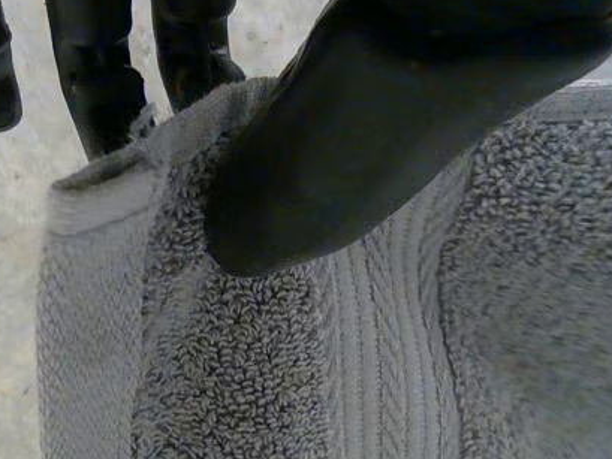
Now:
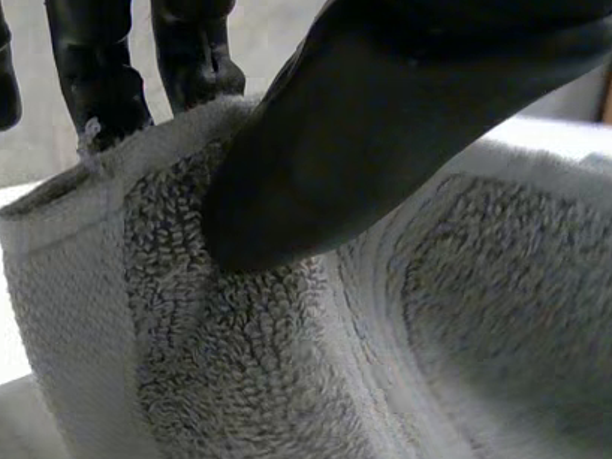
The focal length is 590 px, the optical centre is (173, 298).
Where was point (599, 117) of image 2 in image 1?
out of view
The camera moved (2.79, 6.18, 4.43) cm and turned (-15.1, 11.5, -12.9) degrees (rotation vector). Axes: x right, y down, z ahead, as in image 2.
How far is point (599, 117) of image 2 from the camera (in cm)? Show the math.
In image 1: out of view, so can't triangulate
Estimated depth ≈ 123.6 cm
